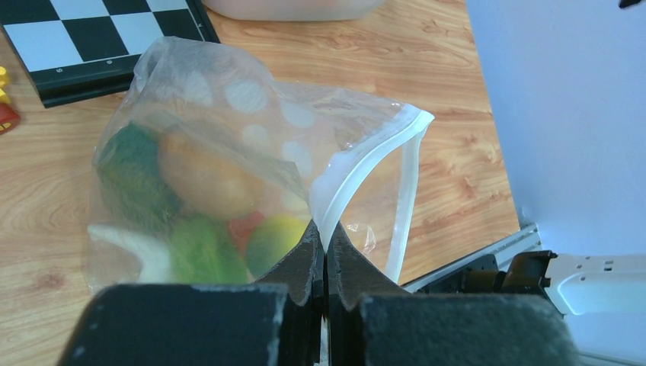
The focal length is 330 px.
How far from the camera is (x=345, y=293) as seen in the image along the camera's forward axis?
0.07 meters

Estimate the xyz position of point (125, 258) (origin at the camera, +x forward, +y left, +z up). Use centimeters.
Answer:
(27.1, 16.9, -6.0)

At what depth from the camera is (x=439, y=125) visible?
58.6cm

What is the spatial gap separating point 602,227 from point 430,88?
1.460ft

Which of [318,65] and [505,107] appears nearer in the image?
[318,65]

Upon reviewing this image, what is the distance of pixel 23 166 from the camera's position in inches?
10.15

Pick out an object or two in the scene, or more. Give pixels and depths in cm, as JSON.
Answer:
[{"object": "whitish press-seal zipper strip", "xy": [366, 165], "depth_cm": 12.0}]

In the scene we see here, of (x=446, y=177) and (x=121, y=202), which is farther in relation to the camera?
(x=446, y=177)

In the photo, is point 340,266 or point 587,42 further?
point 587,42

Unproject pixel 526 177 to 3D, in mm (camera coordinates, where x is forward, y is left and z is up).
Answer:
(736, -444, 20)

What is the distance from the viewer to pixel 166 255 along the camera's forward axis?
0.892 feet

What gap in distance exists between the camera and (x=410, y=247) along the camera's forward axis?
1.618 feet

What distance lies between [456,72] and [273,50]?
406mm

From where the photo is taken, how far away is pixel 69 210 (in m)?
0.27

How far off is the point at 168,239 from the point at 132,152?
7.7cm

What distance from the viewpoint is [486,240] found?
613 mm

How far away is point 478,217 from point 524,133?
26.2cm

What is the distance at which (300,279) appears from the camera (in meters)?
0.08
